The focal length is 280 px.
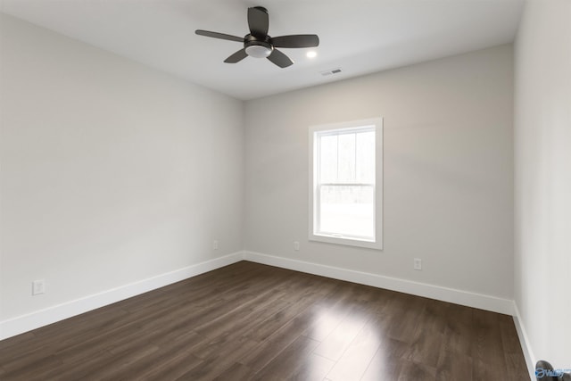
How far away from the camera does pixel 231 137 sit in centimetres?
479

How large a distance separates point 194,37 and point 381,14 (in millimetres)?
1816

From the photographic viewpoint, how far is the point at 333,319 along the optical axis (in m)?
2.79

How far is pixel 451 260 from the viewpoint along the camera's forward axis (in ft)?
10.5

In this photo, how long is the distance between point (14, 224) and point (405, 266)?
4.10 m

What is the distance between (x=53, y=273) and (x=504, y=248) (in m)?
4.58

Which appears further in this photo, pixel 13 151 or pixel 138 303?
pixel 138 303

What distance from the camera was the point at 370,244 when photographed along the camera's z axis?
3.73 m

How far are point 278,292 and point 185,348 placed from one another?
4.67 feet

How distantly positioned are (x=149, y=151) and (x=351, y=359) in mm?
3222

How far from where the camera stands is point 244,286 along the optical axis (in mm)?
3707

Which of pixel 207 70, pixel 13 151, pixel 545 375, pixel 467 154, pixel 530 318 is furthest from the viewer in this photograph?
pixel 207 70

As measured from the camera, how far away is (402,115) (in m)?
3.51

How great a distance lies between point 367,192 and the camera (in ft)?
12.8

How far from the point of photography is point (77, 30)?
2.73 metres

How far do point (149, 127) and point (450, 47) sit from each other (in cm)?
363

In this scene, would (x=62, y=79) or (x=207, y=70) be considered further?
(x=207, y=70)

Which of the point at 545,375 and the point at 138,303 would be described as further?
the point at 138,303

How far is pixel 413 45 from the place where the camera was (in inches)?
116

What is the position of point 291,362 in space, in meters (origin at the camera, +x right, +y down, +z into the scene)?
(0.04, 1.31, 2.12)

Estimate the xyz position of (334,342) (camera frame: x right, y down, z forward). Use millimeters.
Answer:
(418, 1304, 2396)

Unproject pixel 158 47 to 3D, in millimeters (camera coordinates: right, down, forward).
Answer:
(-1394, -1566, 3057)

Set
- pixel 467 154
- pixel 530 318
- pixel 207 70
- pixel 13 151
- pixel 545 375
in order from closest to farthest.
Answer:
pixel 545 375
pixel 530 318
pixel 13 151
pixel 467 154
pixel 207 70
